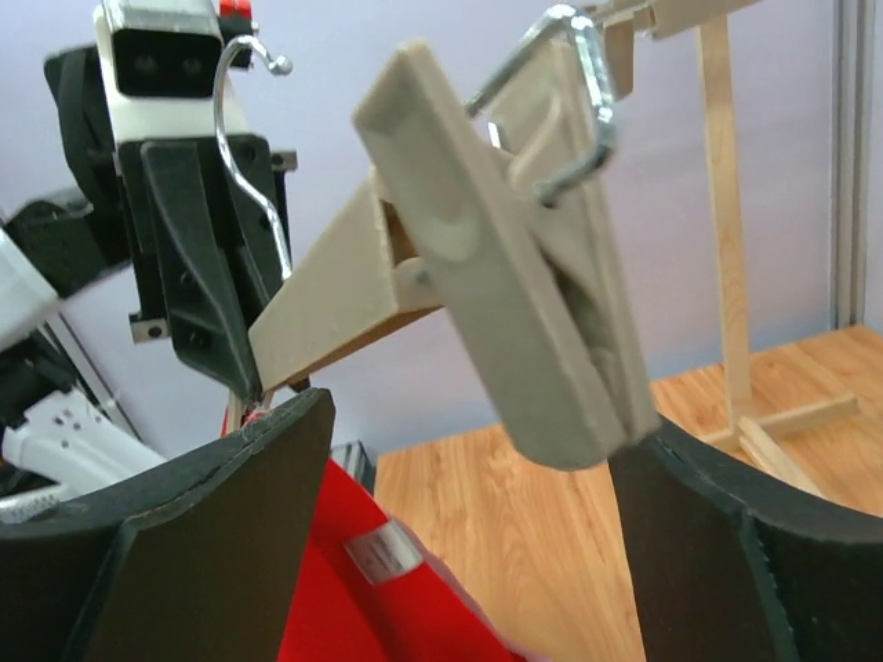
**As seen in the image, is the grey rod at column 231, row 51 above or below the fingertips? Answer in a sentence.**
The grey rod at column 231, row 51 appears above the fingertips in the image.

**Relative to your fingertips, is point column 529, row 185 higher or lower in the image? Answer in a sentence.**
In the image, point column 529, row 185 appears higher than the fingertips.

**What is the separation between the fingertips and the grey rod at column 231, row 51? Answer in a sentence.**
The gap is 20.7cm.

